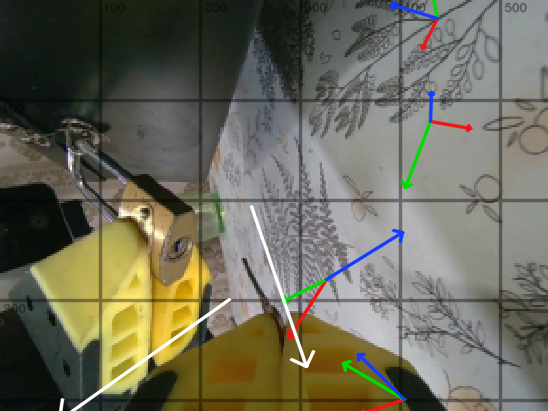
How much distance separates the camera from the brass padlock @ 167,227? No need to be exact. 10cm.
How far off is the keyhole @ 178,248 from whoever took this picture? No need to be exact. 11cm.
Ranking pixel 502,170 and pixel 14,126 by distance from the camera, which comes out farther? Pixel 14,126.
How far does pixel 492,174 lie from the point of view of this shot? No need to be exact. 6cm.
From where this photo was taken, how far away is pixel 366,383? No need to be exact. 6cm.
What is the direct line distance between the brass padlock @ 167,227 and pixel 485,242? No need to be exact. 8cm.
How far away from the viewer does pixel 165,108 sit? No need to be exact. 12cm.
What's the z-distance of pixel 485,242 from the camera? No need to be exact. 7cm.
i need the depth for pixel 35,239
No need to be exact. 17cm.
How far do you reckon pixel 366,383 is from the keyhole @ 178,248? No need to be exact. 7cm.
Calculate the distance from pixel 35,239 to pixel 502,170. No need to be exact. 20cm.
